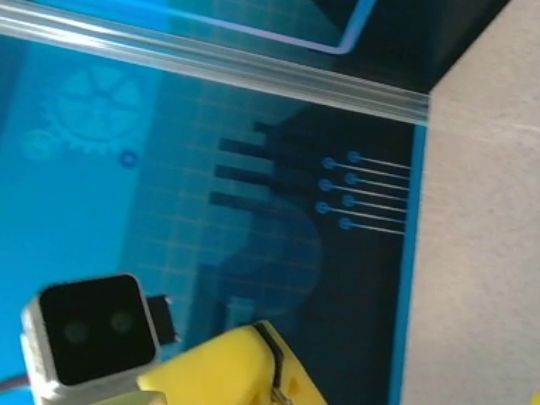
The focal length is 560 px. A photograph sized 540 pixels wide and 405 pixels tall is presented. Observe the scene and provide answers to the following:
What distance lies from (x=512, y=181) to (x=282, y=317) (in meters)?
0.407

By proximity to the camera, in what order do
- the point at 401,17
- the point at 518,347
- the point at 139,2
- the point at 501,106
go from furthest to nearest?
the point at 139,2 > the point at 401,17 > the point at 501,106 > the point at 518,347

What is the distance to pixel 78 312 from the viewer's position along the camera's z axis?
0.739 feet

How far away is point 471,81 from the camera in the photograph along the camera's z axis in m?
0.680

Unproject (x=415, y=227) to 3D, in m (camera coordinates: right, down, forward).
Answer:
(0.225, 0.038, 0.835)

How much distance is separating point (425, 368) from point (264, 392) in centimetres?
55.8

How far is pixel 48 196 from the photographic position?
32.24 inches

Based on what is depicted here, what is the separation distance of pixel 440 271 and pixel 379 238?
7.78 inches

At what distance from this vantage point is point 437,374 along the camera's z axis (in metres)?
0.619

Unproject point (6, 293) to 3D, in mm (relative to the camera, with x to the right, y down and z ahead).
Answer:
(-347, 122, 779)

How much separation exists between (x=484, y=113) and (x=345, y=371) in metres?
0.418

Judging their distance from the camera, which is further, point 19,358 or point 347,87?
point 347,87

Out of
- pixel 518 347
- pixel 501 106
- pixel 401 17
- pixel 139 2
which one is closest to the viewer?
pixel 518 347

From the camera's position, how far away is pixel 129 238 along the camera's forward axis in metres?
0.817

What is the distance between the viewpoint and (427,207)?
29.87 inches

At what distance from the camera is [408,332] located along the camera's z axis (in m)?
0.737

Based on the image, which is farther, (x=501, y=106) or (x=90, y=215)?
(x=90, y=215)

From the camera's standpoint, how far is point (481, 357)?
1.707 ft

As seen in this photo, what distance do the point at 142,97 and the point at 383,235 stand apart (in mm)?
425

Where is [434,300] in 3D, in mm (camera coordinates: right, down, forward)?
(205, 123, 670)

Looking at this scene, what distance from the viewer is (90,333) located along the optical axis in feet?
0.736

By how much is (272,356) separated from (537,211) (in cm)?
39.4

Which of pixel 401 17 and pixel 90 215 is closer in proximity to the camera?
pixel 401 17
